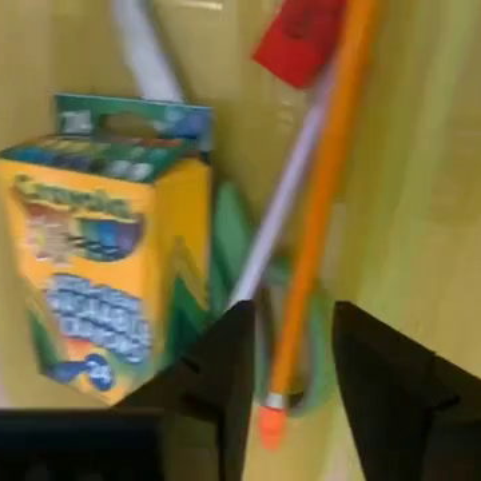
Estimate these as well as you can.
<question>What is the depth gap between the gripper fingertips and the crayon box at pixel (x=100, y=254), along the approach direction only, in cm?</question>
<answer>About 5.4 cm.</answer>
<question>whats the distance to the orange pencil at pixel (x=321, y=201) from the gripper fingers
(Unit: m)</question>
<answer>That's about 0.063 m.</answer>
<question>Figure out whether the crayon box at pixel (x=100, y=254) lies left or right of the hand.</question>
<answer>Going by the photo, left.</answer>
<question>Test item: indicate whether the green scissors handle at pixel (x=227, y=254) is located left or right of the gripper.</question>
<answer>Left, no doubt.</answer>
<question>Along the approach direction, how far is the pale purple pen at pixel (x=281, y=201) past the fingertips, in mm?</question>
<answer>Looks like 68 mm.</answer>
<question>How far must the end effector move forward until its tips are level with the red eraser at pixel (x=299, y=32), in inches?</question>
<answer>It's 2.7 in.</answer>
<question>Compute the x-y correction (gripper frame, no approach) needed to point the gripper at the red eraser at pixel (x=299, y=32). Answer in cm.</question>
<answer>Go 0.4 cm to the right and 7.1 cm up.</answer>
